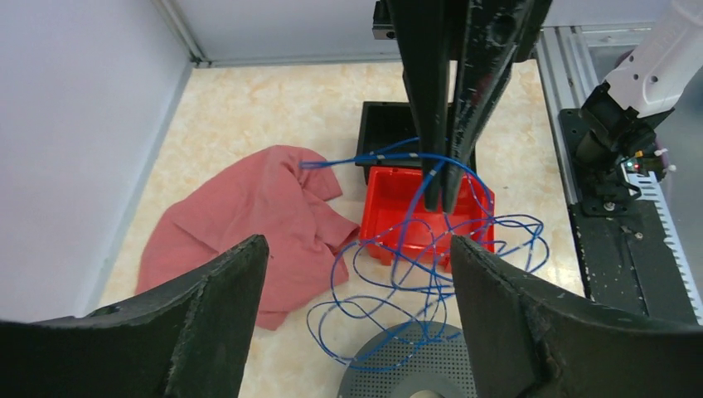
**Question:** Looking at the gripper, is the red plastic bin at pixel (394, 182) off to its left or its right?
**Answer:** Right, judging by the image.

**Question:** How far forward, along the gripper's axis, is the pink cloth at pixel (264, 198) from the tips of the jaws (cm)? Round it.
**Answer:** 27 cm ahead.

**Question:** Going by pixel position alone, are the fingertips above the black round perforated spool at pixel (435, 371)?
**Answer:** Yes.

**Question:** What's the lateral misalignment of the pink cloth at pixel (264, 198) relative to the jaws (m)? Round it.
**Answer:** Close to 0.14 m to the left.

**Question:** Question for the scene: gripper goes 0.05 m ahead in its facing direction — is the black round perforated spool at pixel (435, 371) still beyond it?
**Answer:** no

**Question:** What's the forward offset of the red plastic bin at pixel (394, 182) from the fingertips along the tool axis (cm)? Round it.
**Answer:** Around 27 cm to go.

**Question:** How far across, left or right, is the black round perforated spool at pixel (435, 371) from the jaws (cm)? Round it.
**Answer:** Looks like 9 cm to the right.

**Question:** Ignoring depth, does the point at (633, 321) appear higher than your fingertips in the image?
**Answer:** No.

